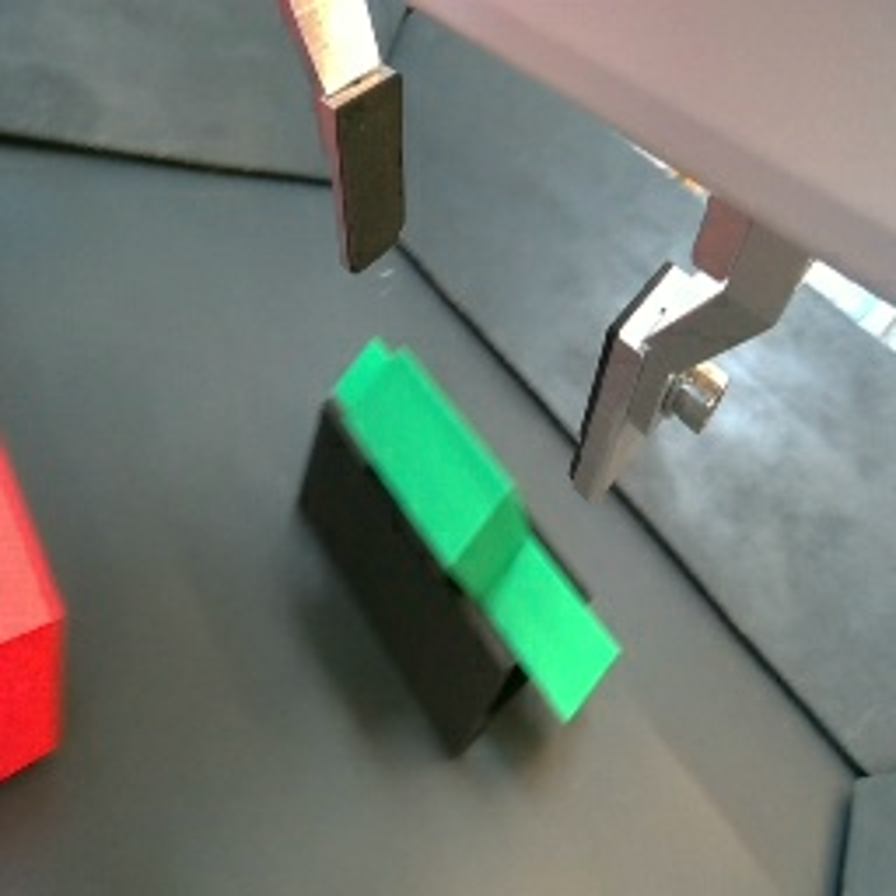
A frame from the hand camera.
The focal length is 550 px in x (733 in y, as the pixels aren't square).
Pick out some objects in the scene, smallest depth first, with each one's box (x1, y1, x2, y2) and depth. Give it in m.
1. green plastic block: [336, 346, 528, 598], 0.192 m
2. black plastic holder: [301, 402, 525, 756], 0.220 m
3. green plastic block: [483, 536, 620, 721], 0.226 m

